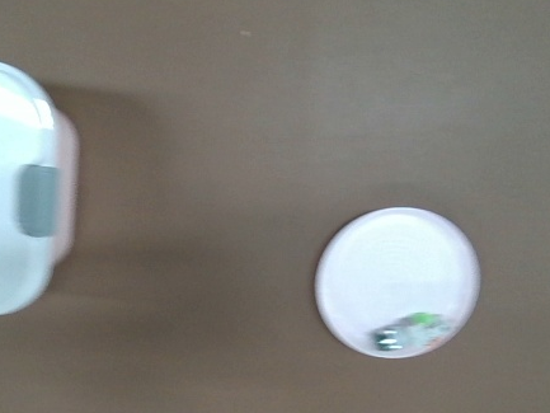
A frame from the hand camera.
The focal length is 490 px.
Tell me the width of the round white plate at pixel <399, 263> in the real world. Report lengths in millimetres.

The real-world width of the round white plate at pixel <399, 263> is close to 194 millimetres.

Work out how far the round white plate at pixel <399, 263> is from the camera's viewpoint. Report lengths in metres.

The camera is separated from the round white plate at pixel <399, 263> by 0.59 metres.

